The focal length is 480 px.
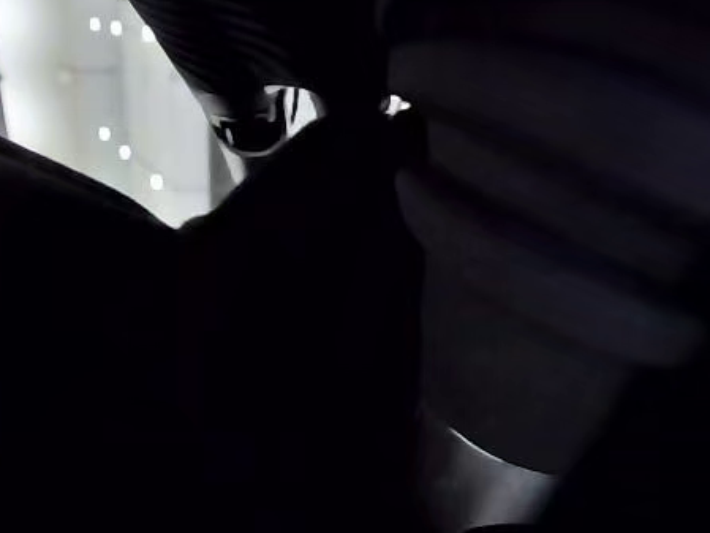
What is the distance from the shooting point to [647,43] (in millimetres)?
62

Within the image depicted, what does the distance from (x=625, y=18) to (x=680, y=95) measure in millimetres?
12

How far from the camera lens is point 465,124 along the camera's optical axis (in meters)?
0.082

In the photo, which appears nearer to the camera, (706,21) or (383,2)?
(706,21)

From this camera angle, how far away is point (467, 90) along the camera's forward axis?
7.8 cm

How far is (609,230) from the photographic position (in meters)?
0.072

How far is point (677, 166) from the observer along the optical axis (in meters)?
0.064

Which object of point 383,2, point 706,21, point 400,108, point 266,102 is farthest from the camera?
point 266,102

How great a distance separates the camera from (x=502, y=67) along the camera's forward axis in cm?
7.4

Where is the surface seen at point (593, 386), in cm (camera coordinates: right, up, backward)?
(5.2, -2.6, -9.7)

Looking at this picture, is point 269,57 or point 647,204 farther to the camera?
point 269,57

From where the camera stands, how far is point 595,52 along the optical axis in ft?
0.215

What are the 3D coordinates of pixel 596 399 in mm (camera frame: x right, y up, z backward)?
(51, -28, -94)

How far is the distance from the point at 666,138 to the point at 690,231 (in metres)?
0.014

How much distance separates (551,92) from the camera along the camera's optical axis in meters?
0.070

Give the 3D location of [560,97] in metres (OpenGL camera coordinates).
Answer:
(0.030, 0.024, -0.069)

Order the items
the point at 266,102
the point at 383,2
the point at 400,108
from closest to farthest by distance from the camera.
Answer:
1. the point at 383,2
2. the point at 400,108
3. the point at 266,102

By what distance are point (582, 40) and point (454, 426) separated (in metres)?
0.075

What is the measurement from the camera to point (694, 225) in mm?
66

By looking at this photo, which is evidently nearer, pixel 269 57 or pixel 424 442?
pixel 424 442

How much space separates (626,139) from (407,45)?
40 mm

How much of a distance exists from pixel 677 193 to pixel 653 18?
0.023 metres
